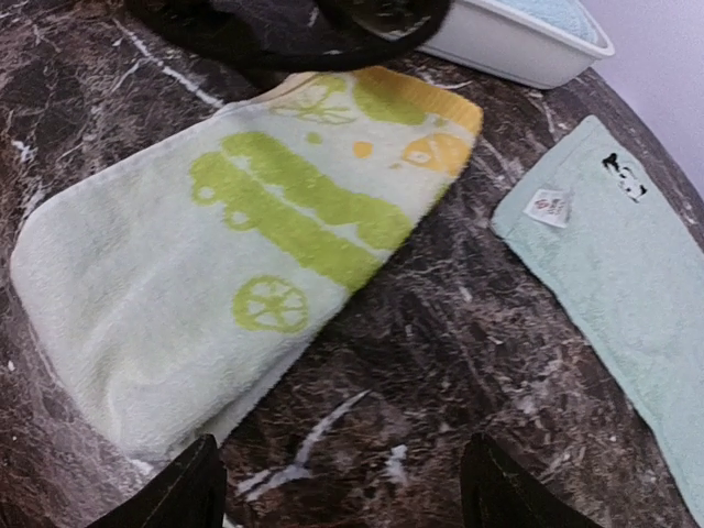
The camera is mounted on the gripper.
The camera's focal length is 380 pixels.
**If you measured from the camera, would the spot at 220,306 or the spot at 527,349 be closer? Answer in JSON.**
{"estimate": "spot at 220,306"}

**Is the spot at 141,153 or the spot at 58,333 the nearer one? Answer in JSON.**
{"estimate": "spot at 58,333"}

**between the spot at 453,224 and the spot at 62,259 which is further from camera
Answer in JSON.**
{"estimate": "spot at 453,224"}

